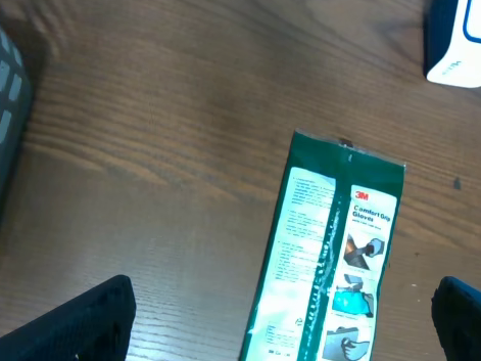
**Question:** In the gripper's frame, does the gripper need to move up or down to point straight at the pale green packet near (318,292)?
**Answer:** down

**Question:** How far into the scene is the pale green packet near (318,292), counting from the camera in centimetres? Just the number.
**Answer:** 34.4

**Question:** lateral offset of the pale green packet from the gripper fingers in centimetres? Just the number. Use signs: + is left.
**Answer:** -3.8

